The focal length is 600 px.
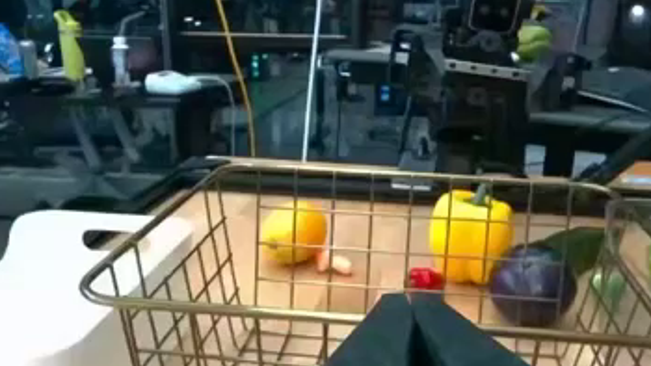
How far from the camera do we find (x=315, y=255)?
0.580 metres

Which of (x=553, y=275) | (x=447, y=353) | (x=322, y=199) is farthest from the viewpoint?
(x=322, y=199)

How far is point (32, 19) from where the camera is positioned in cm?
347.2

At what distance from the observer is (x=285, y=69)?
3.413m

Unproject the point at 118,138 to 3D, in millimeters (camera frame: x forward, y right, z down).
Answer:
(3196, -1070, -227)

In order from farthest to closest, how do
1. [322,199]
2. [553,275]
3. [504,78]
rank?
1. [322,199]
2. [504,78]
3. [553,275]

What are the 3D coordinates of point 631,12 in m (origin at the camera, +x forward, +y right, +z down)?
(3.284, 1.697, -0.947)

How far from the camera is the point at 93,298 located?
0.271 m

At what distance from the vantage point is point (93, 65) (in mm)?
2339

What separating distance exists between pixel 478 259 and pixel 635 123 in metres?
0.607

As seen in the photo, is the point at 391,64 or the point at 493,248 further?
the point at 391,64

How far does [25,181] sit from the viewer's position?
3.459 m

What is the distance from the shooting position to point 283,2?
131.59 inches

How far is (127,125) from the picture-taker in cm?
311.1

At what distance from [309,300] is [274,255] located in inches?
3.51

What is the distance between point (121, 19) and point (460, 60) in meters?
3.210

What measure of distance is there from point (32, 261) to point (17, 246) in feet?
0.063

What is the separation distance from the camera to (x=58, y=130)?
348.9cm

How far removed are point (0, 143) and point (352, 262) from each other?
3564mm

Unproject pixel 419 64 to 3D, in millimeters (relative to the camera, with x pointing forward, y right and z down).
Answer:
(563, 88, -110)

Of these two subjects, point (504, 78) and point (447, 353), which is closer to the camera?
point (447, 353)

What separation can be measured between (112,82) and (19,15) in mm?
1540
